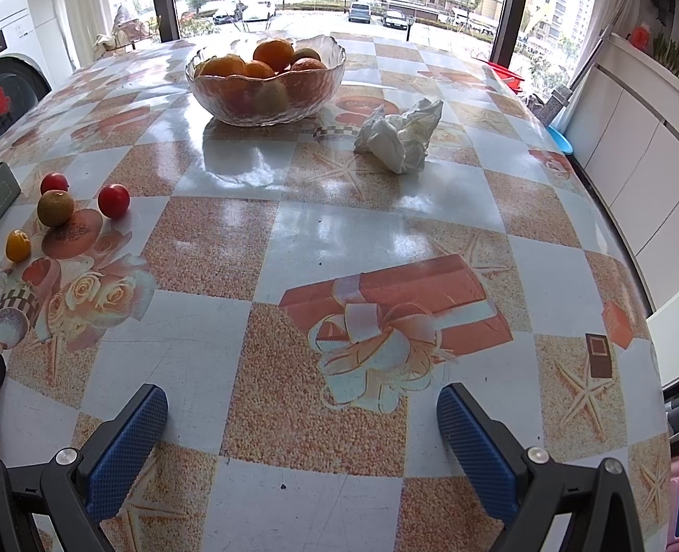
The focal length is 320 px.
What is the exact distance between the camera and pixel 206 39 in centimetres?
40.0

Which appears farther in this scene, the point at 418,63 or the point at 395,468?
the point at 418,63

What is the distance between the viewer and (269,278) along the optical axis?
0.14m

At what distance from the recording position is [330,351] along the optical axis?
0.12 metres

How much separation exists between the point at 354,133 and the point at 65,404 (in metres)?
0.24

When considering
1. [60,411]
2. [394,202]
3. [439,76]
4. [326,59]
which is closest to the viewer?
[60,411]

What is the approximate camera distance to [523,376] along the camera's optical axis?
0.398 ft

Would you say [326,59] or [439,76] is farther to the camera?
[439,76]

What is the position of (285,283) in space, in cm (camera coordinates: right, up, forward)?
(-2.3, -0.3, 13.7)

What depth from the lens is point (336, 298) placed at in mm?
135

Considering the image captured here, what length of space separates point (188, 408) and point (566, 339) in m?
0.18

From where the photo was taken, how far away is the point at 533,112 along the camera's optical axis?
4.439ft

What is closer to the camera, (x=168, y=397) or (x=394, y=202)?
(x=168, y=397)

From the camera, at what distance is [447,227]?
167mm

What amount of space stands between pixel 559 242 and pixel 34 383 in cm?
30.4

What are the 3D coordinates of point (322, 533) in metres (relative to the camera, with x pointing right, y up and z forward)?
(-0.003, -0.085, 0.082)

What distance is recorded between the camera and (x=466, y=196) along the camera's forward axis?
18.5 centimetres

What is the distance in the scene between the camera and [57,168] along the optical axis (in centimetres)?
18.5

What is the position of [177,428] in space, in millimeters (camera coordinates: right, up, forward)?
(-58, -56, 96)

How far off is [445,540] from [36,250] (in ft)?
0.87

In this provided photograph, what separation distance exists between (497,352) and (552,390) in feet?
0.12

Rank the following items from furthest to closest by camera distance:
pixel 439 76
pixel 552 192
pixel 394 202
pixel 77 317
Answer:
pixel 439 76, pixel 552 192, pixel 394 202, pixel 77 317

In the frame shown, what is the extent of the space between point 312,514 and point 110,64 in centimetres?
68.2
